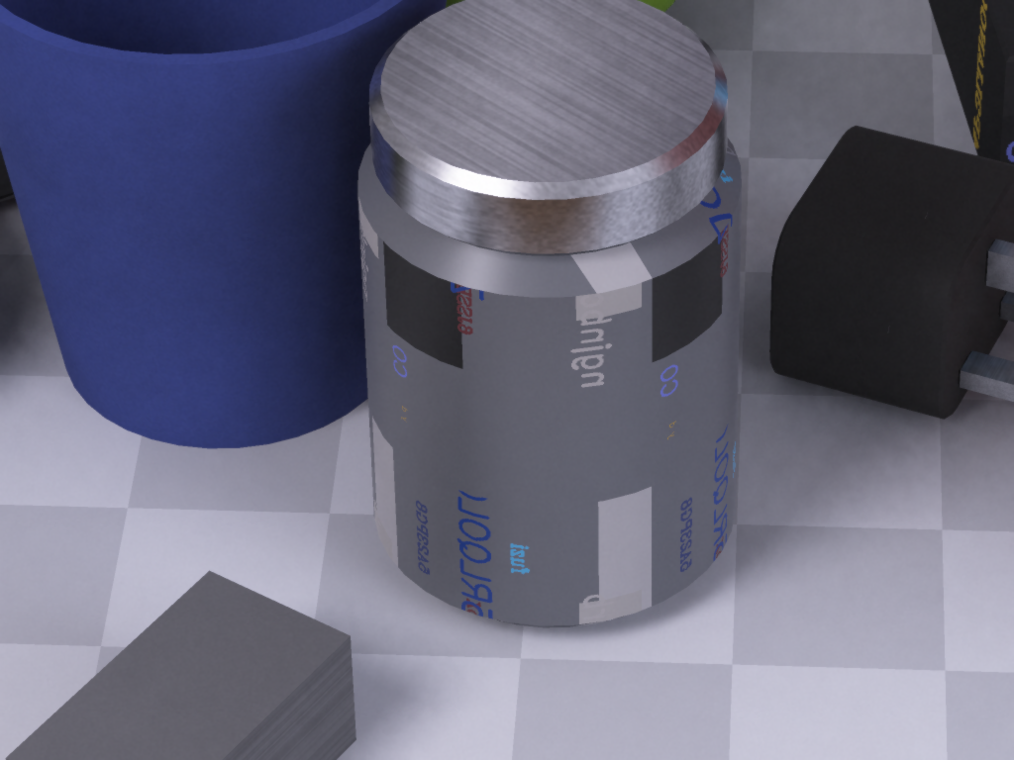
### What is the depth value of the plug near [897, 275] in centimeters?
In camera coordinates, the plug near [897, 275] has a depth of 79.7 centimetres.

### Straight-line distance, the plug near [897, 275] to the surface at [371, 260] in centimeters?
The plug near [897, 275] and the surface at [371, 260] sit about 10.8 centimetres from each other.

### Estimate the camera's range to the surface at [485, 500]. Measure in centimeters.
Seen from the camera, the surface at [485, 500] lies at a depth of 75.1 centimetres.

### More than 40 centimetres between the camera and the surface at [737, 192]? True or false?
True.

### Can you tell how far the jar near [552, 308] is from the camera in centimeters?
The camera's distance to the jar near [552, 308] comes out to 72.2 centimetres.

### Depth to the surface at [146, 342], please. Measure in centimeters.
The camera is separated from the surface at [146, 342] by 79.6 centimetres.

